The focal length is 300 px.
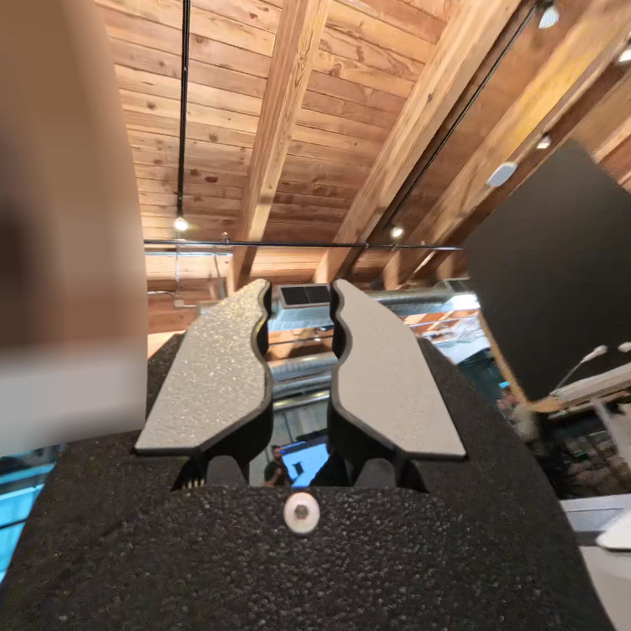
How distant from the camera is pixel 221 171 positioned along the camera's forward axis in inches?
99.57

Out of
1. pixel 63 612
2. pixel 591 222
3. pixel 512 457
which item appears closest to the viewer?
pixel 63 612

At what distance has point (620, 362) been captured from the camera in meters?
0.441

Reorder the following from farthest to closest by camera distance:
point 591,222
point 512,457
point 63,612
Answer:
point 591,222, point 512,457, point 63,612

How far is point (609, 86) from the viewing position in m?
3.175

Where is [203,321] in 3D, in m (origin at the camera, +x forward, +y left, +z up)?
(0.097, 0.037, -0.002)

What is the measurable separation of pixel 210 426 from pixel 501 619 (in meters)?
0.056

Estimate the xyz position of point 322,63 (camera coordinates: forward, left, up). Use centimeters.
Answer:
(209.7, -4.0, 182.5)

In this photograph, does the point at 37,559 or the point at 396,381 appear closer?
the point at 37,559

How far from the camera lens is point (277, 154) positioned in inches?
86.07

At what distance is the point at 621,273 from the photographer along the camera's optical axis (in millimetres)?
449

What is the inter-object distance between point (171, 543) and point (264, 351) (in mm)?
64

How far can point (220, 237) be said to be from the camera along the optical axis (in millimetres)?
3160

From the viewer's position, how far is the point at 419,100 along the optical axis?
2.470 metres

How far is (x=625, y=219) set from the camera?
0.450 metres

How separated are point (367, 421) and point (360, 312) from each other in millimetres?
44

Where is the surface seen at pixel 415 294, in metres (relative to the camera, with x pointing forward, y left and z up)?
(4.248, -1.369, 0.309)

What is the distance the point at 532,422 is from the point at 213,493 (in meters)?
4.206

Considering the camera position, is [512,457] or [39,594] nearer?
[39,594]

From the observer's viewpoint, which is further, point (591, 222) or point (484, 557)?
point (591, 222)

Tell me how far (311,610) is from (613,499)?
705mm

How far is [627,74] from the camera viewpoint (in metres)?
3.155

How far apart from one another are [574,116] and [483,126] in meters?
1.144
